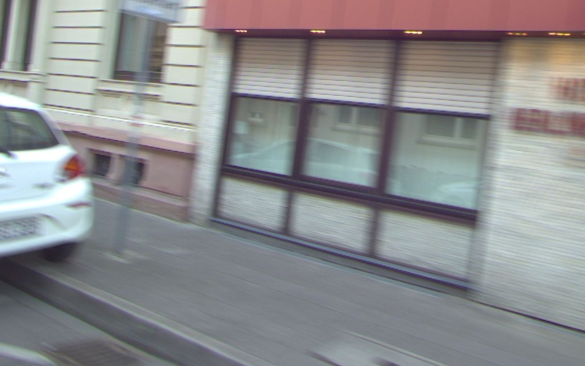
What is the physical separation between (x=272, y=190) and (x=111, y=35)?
4.24 meters

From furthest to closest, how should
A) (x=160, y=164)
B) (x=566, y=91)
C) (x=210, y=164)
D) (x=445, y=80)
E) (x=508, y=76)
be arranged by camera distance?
1. (x=160, y=164)
2. (x=210, y=164)
3. (x=445, y=80)
4. (x=508, y=76)
5. (x=566, y=91)

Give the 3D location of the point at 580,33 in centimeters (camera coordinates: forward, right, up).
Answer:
(454, 257, 128)

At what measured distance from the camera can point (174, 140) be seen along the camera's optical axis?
775cm

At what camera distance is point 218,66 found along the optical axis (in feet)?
24.2

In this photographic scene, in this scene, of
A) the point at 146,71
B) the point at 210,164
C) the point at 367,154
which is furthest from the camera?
the point at 146,71

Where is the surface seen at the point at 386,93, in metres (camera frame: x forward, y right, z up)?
(5.89, 1.05, 0.95)

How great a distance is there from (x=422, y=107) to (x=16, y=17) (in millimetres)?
8460

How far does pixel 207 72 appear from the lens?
24.8 ft

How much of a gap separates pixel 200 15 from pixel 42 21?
3902 mm

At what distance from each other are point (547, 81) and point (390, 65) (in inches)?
67.7

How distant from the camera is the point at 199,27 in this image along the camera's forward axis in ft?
25.1

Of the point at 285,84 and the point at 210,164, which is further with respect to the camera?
the point at 210,164

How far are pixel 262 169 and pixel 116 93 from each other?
9.63 feet

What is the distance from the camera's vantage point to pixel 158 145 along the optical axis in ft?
25.9

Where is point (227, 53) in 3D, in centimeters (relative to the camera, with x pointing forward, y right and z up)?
(728, -85, 166)

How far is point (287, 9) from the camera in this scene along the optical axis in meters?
6.35

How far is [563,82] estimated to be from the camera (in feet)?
15.3

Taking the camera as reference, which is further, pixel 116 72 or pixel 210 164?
pixel 116 72

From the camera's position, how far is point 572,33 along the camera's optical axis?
4.53 metres

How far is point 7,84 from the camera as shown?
1088 centimetres

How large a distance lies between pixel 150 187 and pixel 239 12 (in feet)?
9.20

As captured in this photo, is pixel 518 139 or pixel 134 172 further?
pixel 134 172
